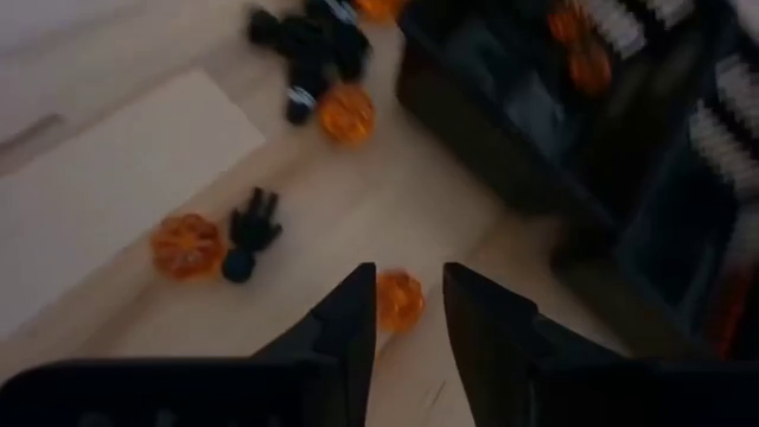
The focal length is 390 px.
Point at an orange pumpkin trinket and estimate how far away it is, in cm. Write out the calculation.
Location: (185, 239)
Endpoints: (182, 216), (193, 278)
Span in pixels = √((193 - 182)² + (278 - 216)²) = 63 px
True span ≈ 2.3 cm
Distance = focal length × true span / span in pixels = 390 × 2.3 / 63 = 14.2 cm
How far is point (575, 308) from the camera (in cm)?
18.7
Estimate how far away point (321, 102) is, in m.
0.166
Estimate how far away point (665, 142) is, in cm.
15.0
